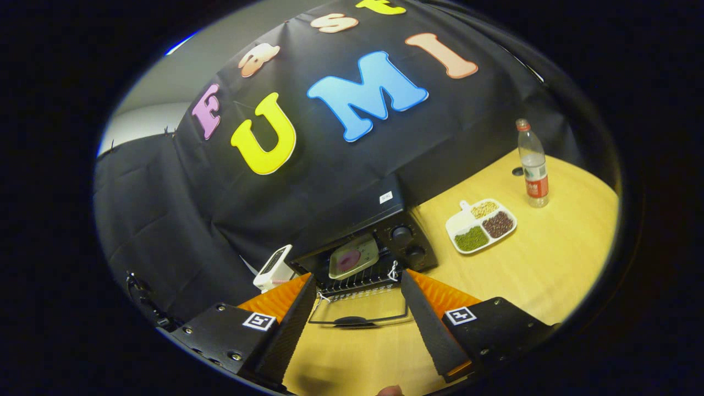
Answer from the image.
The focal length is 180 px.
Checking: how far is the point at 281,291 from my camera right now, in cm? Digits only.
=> 10.6
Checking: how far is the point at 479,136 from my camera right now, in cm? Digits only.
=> 45.4
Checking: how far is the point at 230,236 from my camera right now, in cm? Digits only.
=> 77.8
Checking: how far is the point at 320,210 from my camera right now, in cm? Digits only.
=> 67.8
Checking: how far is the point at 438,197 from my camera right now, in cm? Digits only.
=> 59.2
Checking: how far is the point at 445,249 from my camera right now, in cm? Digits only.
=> 36.6
